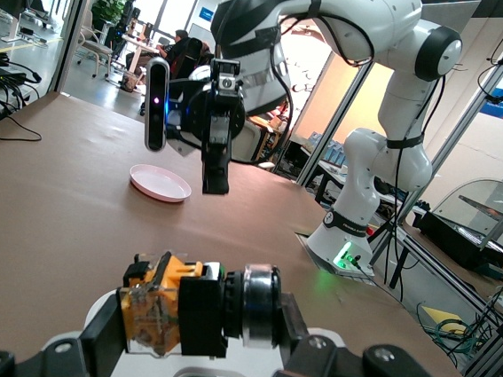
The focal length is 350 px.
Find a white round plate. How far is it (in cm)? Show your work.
Position in the image: (156, 182)
Edges: (131, 174), (189, 193)
Span in pixels = √((189 - 131)² + (193 - 174)²) = 61 px
Physical span ≈ 17.5 cm
Depth = focal length · physical span / span in pixels = 350 · 17.5 / 61 = 100.4 cm
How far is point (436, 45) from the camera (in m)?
0.638
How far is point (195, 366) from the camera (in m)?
0.297
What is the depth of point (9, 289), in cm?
48.4
